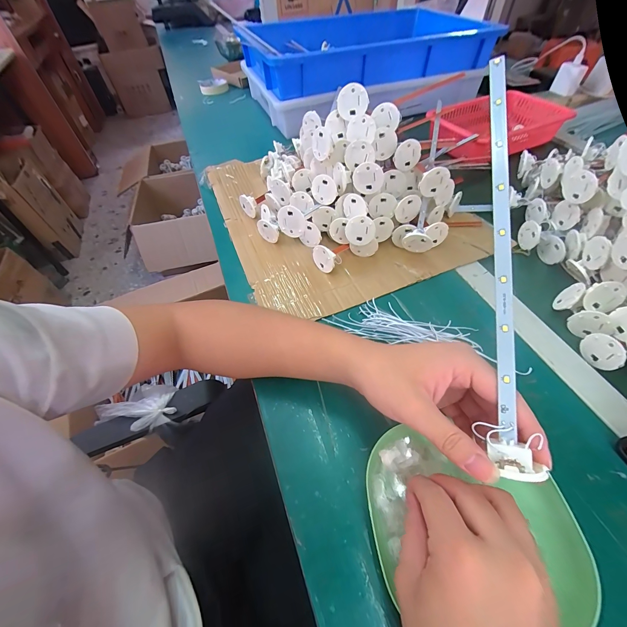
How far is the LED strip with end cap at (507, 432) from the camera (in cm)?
19.6
